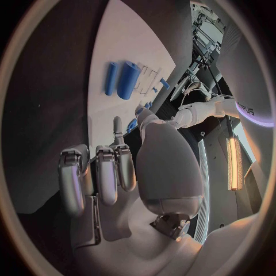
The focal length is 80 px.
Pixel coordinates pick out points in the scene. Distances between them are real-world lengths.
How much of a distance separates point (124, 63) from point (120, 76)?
24 mm

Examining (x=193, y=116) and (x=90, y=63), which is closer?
(x=90, y=63)

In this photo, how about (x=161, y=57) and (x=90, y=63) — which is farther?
(x=161, y=57)

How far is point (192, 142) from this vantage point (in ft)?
7.630

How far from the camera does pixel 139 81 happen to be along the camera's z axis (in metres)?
0.175

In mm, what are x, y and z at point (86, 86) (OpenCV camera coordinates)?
(-80, -69, 103)

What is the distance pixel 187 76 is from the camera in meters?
1.118

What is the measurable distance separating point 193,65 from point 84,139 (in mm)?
1617

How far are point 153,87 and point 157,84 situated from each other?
37 millimetres

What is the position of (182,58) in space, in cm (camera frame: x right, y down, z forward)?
(23.9, -33.0, 27.8)

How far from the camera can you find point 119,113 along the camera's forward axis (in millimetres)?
245

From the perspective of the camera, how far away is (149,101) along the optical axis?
361 millimetres

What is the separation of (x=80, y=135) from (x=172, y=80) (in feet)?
1.773

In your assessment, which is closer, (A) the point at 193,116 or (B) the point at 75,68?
(B) the point at 75,68

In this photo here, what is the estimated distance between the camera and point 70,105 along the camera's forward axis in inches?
3.85

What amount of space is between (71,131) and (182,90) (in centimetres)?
217.7

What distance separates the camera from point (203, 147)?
2.260 m

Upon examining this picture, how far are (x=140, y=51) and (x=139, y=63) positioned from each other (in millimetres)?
23

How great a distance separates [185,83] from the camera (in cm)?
134.3

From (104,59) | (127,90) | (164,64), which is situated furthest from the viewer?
(164,64)

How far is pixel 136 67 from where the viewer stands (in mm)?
115

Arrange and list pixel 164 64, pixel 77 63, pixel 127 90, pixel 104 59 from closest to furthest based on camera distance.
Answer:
pixel 77 63
pixel 104 59
pixel 127 90
pixel 164 64

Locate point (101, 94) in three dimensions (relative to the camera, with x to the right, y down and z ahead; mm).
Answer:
(-66, -68, 135)
